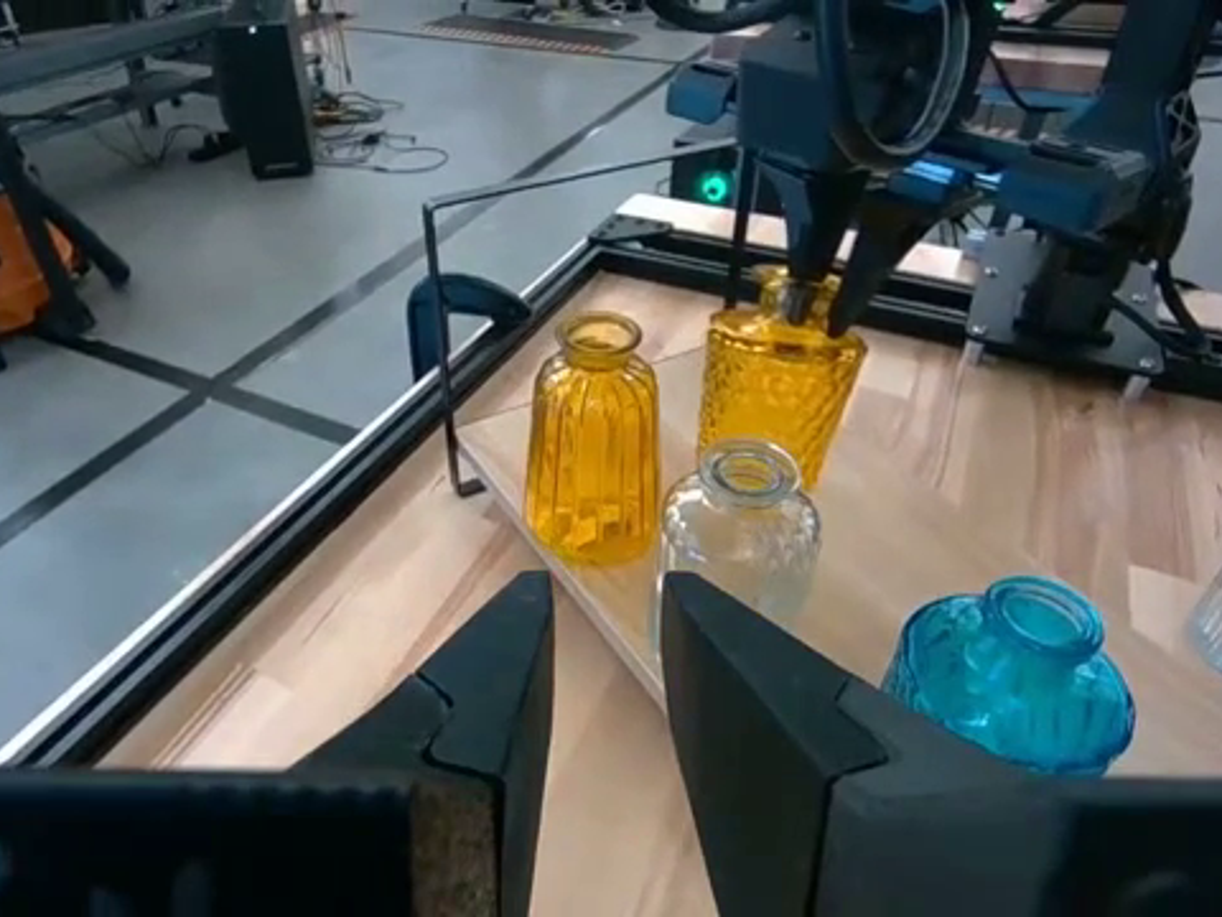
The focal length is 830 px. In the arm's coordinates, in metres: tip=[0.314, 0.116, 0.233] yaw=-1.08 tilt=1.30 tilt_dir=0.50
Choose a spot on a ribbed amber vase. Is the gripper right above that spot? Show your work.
Ribbed amber vase: at (589, 436)
Where the gripper would land: below the image
Error right in the image ≈ 0.006 m
Error up in the image ≈ 0.220 m
Image right, in the arm's axes = (cos(yaw), sin(yaw)) = (cos(-1.08), sin(-1.08)) = (0.471, -0.882)
Image up, in the arm's axes = (-sin(yaw), cos(yaw)) = (0.882, 0.471)
Move = error right · image right + error up · image up = 0.006 · (0.471, -0.882) + 0.220 · (0.882, 0.471) = (0.197, 0.098) m
New position = tip + move = (0.314, 0.116) + (0.197, 0.098) = (0.511, 0.214) m
Distance to move = √(0.197² + 0.098²) = 0.220 m
Lined up (within 0.02 m)? 0.220 ≥ 0.02, so no
